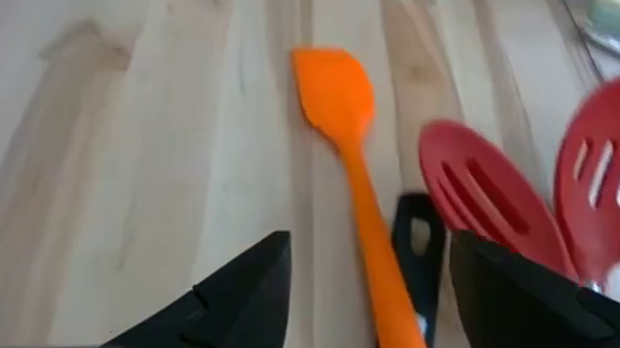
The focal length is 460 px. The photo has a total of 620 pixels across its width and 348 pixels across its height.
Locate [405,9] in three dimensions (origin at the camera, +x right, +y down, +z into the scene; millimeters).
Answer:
(64, -110, 306)

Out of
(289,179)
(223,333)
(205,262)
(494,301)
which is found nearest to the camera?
(223,333)

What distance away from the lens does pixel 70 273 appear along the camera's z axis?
17.1 cm

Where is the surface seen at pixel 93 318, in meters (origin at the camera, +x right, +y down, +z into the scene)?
(-0.075, 0.050, 0.164)

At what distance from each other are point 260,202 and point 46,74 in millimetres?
115

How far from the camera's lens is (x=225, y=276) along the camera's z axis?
0.081m

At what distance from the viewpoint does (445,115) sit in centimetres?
25.7

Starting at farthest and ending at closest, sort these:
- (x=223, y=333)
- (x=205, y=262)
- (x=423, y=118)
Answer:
(x=423, y=118), (x=205, y=262), (x=223, y=333)

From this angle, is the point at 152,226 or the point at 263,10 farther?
the point at 263,10

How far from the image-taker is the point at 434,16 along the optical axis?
1.012ft

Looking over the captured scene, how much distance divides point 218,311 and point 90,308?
119mm

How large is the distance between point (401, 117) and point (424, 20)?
0.304ft

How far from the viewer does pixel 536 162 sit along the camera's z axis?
25.2 cm

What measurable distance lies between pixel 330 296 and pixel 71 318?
93 millimetres

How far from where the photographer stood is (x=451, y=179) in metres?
0.197

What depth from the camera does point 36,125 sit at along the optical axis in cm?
20.1

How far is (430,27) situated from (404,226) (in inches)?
6.25

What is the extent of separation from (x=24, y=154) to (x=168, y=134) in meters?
0.056

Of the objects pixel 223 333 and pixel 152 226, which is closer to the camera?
pixel 223 333

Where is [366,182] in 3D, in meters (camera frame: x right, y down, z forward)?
(0.026, 0.004, 0.212)

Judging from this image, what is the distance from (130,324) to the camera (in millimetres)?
165

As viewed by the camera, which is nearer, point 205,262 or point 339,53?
point 205,262

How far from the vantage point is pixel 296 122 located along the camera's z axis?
0.231 meters
